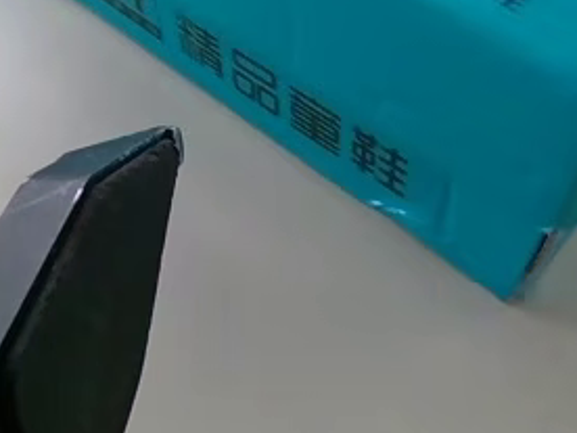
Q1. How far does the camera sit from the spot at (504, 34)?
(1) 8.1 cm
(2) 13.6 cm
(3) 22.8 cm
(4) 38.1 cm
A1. 2

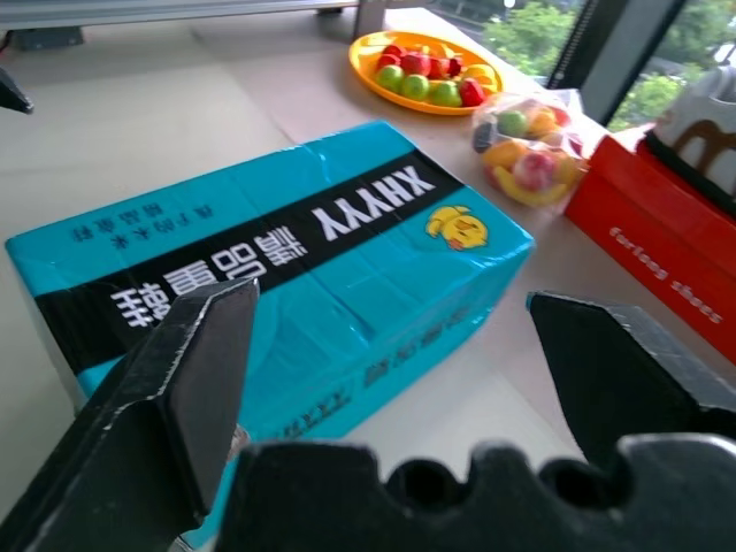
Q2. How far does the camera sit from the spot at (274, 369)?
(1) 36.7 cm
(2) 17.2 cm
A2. 2

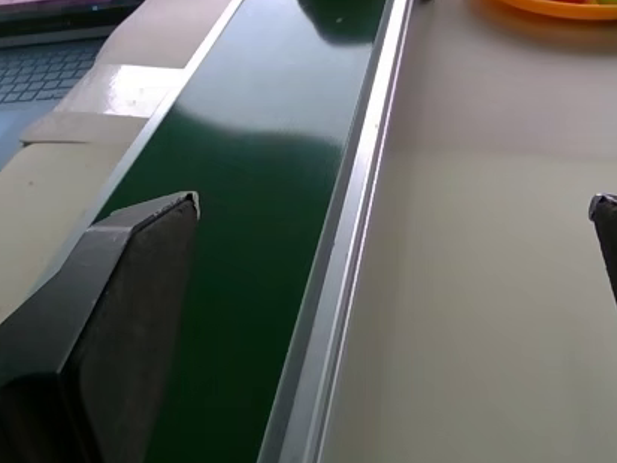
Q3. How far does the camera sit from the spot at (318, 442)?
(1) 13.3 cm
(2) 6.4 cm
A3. 1

